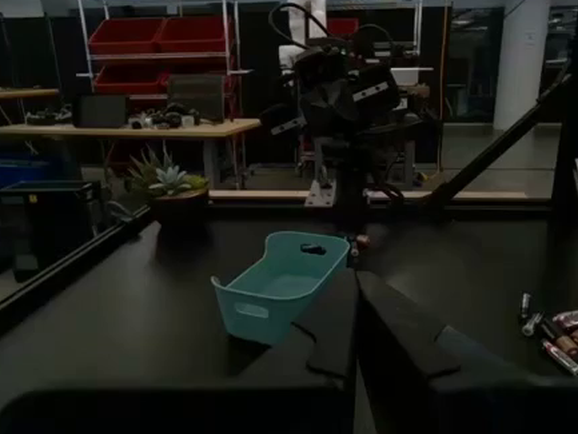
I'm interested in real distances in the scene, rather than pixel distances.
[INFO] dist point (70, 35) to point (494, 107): 384.5 cm
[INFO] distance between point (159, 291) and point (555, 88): 66.3 cm
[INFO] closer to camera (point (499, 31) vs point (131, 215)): Point (131, 215)
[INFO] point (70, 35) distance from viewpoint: 366.2 cm
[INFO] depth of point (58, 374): 39.1 cm
